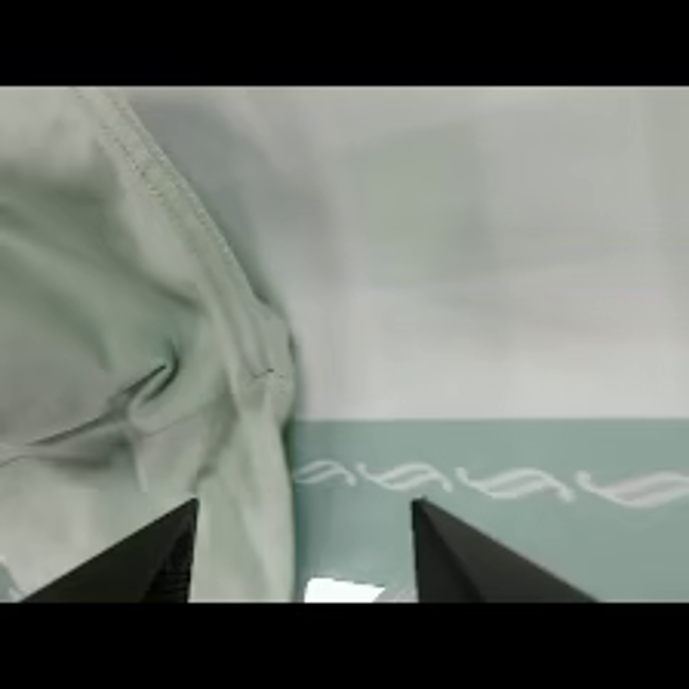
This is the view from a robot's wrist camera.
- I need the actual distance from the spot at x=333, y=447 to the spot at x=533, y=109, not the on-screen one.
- ~4.9 inches
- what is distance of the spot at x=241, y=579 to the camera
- ~11.5 inches
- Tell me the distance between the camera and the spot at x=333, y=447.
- ~9.7 inches
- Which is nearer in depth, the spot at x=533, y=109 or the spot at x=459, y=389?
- the spot at x=533, y=109
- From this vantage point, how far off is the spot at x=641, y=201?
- ~6.7 inches
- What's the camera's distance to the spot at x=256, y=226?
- ~9.3 inches
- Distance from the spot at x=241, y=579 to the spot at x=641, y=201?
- ~8.0 inches
